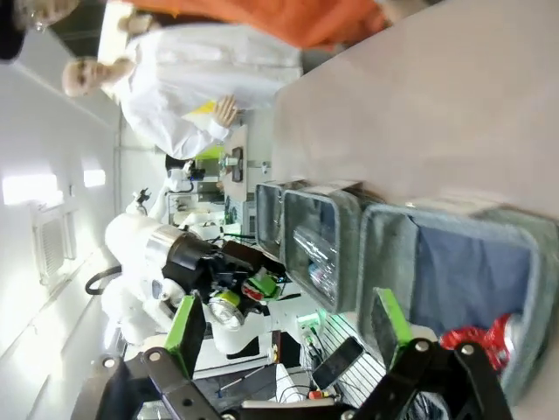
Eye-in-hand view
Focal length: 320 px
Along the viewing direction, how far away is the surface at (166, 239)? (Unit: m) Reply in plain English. In this image, the depth of the surface at (166, 239) is roughly 0.476m.
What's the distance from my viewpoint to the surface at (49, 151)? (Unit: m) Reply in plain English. The surface at (49, 151) appears at a camera distance of 2.430m.
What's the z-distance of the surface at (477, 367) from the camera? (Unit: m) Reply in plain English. The camera sees the surface at (477, 367) at a depth of 0.078m.
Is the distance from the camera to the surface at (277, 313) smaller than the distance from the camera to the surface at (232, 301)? no
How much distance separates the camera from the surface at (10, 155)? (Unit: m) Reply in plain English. In camera coordinates, the surface at (10, 155) has a depth of 1.725m.
